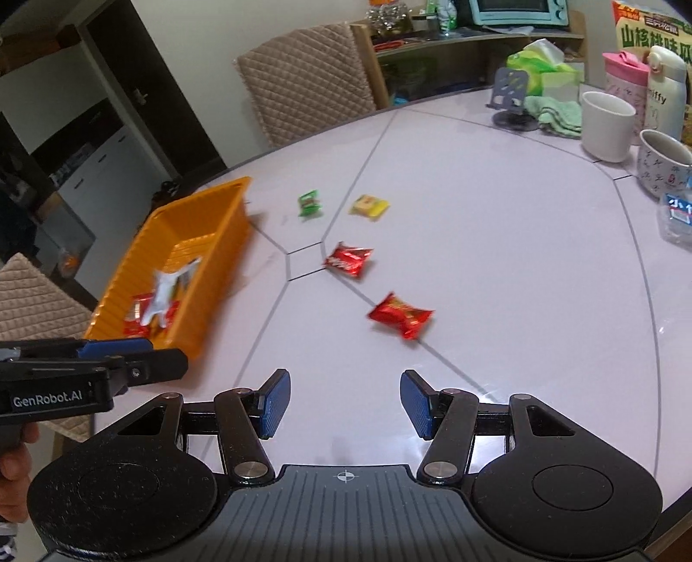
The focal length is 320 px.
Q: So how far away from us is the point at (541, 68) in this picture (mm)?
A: 385 mm
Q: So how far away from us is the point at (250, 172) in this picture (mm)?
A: 582 mm
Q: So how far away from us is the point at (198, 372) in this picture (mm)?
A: 323 mm
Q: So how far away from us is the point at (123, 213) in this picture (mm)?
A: 2098 mm
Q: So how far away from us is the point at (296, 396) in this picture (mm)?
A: 271 mm
